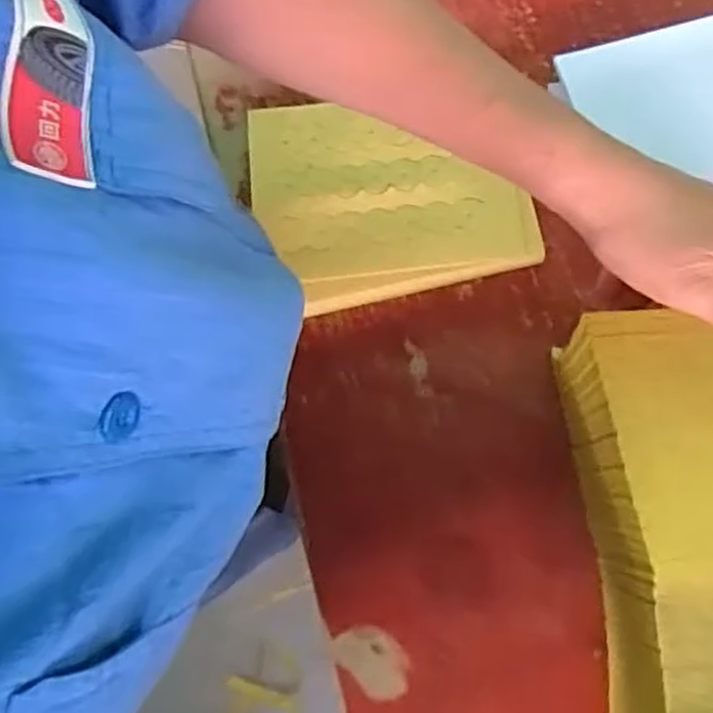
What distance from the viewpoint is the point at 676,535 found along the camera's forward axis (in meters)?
0.333

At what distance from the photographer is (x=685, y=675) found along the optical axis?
1.068 ft

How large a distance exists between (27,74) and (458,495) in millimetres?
321

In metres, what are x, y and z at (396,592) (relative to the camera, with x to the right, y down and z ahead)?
(0.025, 0.129, 0.450)

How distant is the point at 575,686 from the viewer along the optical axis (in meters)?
0.440

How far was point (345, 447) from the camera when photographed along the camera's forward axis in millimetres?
469

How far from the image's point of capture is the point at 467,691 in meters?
0.443

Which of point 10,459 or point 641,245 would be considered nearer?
point 10,459

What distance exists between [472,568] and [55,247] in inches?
11.99

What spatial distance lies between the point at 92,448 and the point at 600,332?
8.68 inches

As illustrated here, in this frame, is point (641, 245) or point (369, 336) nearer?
point (641, 245)

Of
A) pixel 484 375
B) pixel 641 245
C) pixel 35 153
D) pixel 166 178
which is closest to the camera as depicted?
pixel 35 153

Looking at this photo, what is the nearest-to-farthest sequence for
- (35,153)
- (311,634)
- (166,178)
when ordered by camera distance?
(35,153), (166,178), (311,634)

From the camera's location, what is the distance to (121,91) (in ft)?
0.855

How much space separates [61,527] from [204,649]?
3.914 feet

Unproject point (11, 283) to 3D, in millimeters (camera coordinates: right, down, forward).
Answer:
(-93, -21, 225)

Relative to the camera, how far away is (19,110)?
9.05 inches

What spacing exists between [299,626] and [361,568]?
38.24 inches

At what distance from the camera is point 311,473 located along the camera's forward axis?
46.8cm

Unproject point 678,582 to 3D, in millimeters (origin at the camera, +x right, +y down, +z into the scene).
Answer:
(138, 96, 329)

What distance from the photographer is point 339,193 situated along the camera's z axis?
0.466m

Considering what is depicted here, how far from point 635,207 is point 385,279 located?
0.586 feet

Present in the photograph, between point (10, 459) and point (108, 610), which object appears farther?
point (108, 610)
